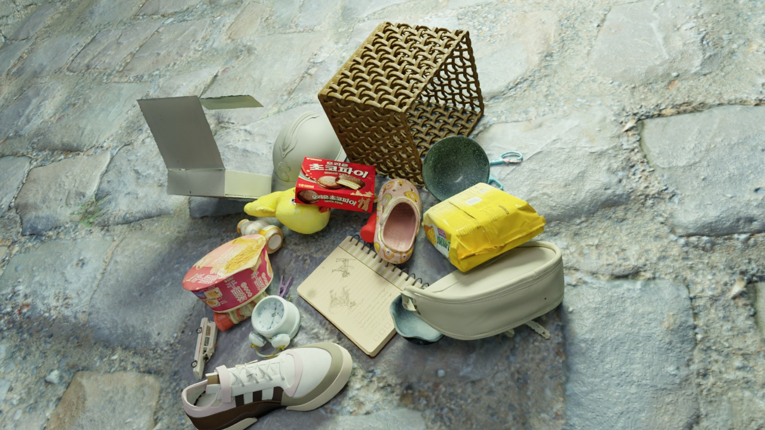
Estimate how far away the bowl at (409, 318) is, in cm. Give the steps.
Endpoints: (393, 300), (436, 341)
Actual size ≈ 10.1 cm
Size in the image = √((436 - 393)² + (341 - 300)²) = 59 px
Focal length ≈ 550 px
Distance from the camera = focal length × actual size / size in the image = 550 × 10.1 / 59 = 94.2 cm
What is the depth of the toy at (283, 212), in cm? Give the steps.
Endpoints: (249, 202), (322, 229)
Actual size ≈ 16.4 cm
Size in the image = √((322 - 249)² + (229 - 202)²) = 78 px
Distance from the camera = focal length × actual size / size in the image = 550 × 16.4 / 78 = 115.6 cm
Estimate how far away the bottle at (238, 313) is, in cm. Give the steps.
Endpoints: (213, 318), (267, 295)
Actual size ≈ 11.4 cm
Size in the image = √((267 - 213)² + (318 - 295)²) = 59 px
Distance from the camera = focal length × actual size / size in the image = 550 × 11.4 / 59 = 106.3 cm
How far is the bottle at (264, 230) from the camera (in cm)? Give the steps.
Endpoints: (240, 220), (281, 246)
Actual size ≈ 10.2 cm
Size in the image = √((281 - 240)² + (246 - 220)²) = 49 px
Distance from the camera = focal length × actual size / size in the image = 550 × 10.2 / 49 = 114.5 cm
